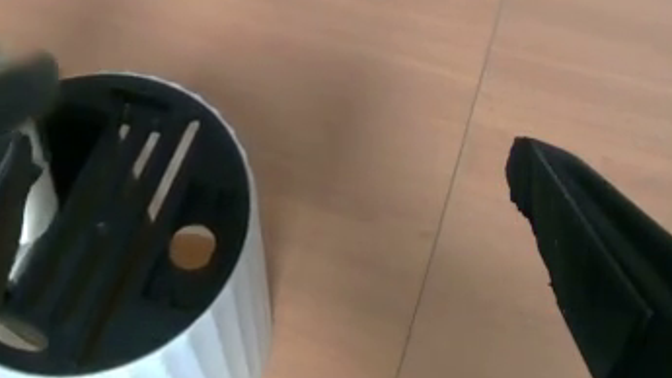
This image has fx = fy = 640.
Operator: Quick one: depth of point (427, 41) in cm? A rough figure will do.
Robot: Measured from the camera, point (427, 41) is 60 centimetres away.
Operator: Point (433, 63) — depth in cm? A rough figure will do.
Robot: The depth of point (433, 63) is 59 centimetres.
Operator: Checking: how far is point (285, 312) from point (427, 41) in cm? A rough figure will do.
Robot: Straight-line distance, point (285, 312) to point (427, 41): 29 centimetres.
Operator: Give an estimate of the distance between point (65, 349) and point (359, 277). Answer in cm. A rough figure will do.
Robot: The estimated distance from point (359, 277) to point (65, 349) is 27 centimetres.
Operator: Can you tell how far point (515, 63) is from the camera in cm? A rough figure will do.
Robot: Point (515, 63) lies at roughly 59 centimetres from the camera.
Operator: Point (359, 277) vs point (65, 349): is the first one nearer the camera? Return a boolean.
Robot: false
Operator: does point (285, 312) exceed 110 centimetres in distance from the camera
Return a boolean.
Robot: false
